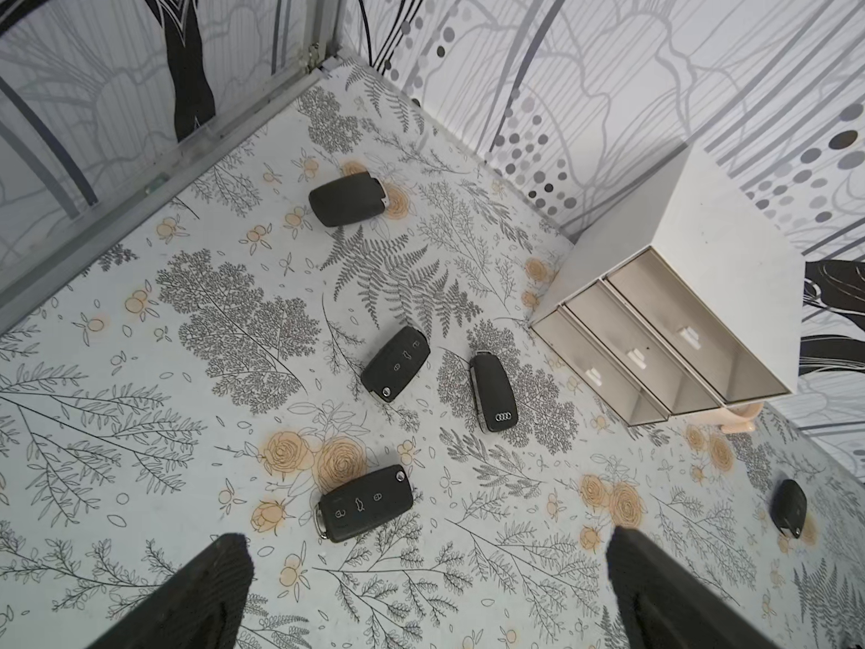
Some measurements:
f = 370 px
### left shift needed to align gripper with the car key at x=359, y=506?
Yes

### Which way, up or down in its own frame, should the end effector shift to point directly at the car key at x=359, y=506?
Down

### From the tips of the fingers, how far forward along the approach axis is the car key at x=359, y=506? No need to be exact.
12 centimeters

